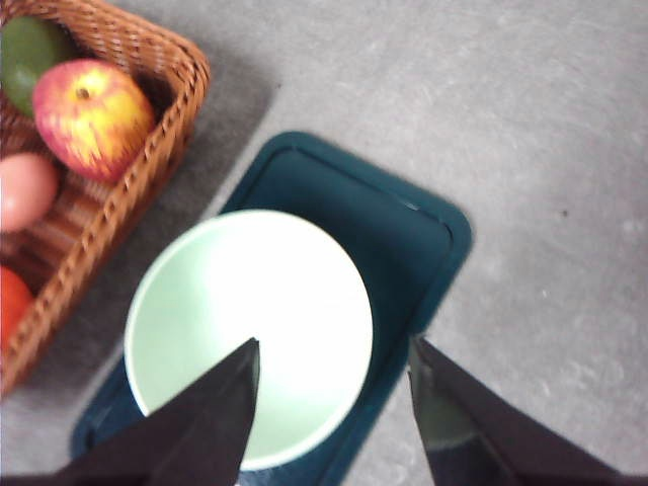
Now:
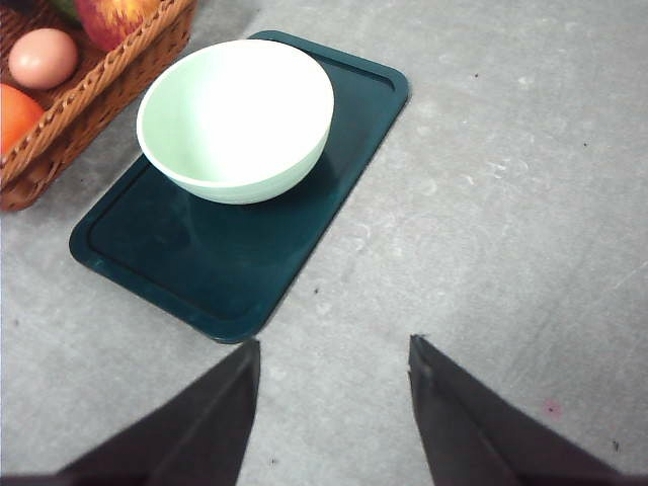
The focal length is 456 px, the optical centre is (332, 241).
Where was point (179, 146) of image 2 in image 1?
[183, 345]
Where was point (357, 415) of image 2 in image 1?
out of view
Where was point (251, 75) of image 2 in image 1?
[268, 245]
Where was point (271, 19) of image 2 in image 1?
[295, 103]
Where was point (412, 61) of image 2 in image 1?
[479, 184]
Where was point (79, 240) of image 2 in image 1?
[79, 442]
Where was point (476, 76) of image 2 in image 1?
[565, 214]
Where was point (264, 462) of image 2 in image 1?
out of view
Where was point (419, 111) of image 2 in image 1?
[484, 270]
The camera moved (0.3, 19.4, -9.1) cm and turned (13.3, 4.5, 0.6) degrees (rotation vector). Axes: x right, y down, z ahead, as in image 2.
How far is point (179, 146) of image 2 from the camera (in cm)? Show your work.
Same point in image 1: (183, 345)
Lens distortion: small
Corrected for the turn = (183, 345) rotated by (-13.3, -4.5, -0.6) degrees = (129, 472)
Shift in y = 472 - 146 = 326 px
Pixels from centre = 472 - 241 = 231 px
Depth = (focal length * move down - pixels from centre * move ahead) / shift = (456 * 19.4 - 231 * (-9.1)) / 326 = (8846.4 - (-2102.1)) / 326 = 10948.5 / 326 = 33.6 cm
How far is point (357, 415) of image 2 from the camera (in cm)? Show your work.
Same point in image 1: out of view, so can't triangulate
Depth ≈ 27.2 cm
